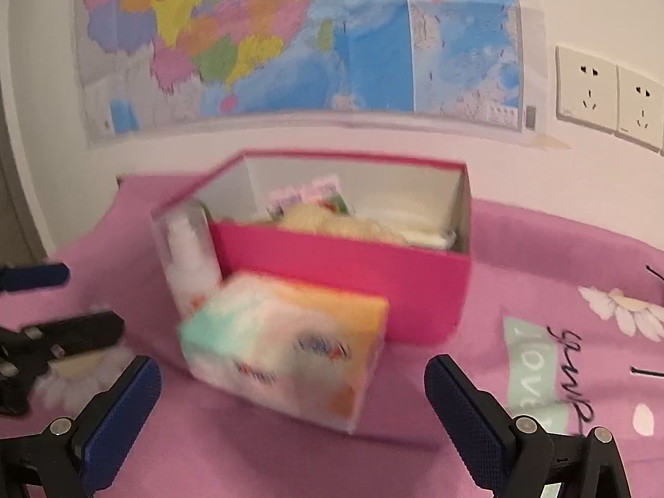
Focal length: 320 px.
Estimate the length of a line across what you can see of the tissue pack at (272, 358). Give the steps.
True size ≈ 9.2 cm
Endpoints: (259, 405), (296, 283)
Size in the image = √((296 − 259)² + (405 − 283)²) = 127 px
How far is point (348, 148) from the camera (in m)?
0.397
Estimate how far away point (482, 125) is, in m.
0.296
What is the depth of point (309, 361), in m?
0.175
